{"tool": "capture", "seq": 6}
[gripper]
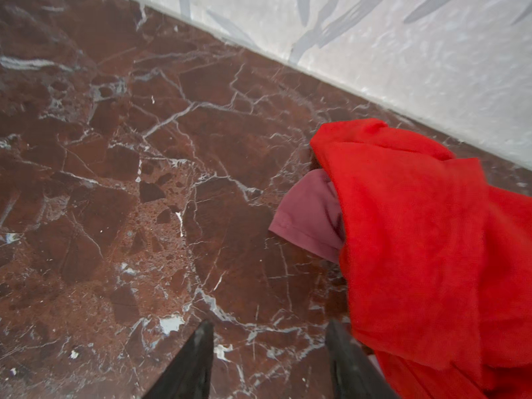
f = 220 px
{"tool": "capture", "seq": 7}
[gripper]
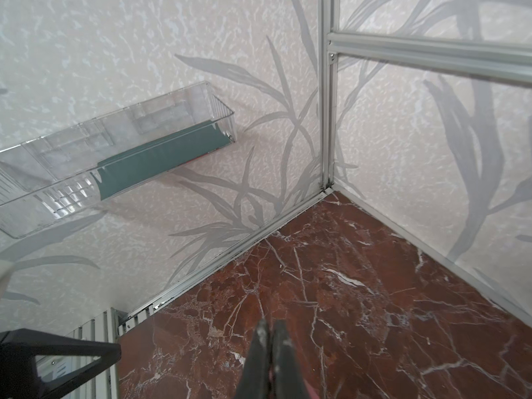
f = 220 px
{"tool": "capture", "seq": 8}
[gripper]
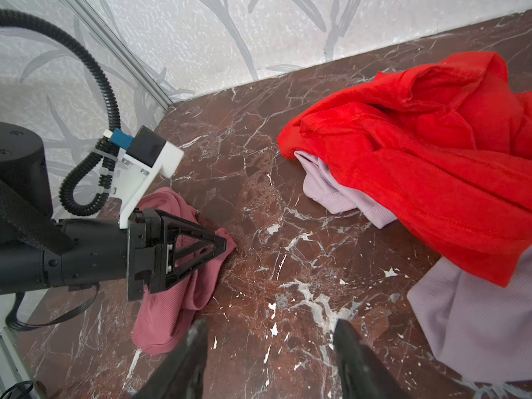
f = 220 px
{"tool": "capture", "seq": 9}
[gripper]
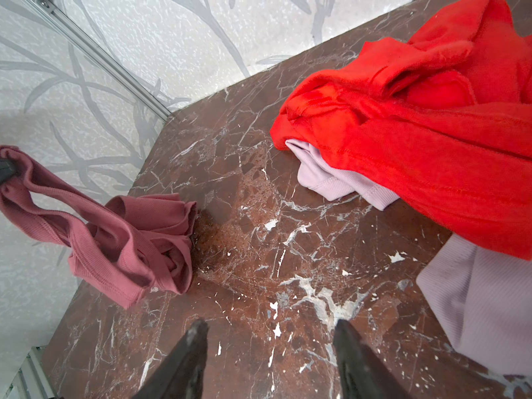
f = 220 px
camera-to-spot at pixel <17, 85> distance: 55.9 centimetres
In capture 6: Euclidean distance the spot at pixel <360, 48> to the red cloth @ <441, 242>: 30.1 centimetres
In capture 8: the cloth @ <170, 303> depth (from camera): 28.1 centimetres
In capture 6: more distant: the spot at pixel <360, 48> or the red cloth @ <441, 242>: the spot at pixel <360, 48>
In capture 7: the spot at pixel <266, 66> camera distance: 49.4 centimetres
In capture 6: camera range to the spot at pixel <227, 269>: 23.3 centimetres
